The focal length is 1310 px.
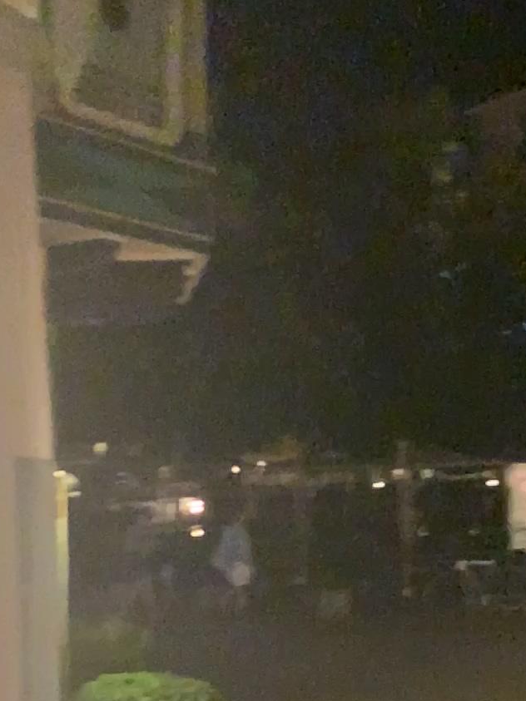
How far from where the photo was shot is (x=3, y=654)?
487 cm

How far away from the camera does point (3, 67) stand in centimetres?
489

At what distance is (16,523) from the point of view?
4.98 meters

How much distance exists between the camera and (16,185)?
4.96m

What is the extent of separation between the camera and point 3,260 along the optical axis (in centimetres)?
491
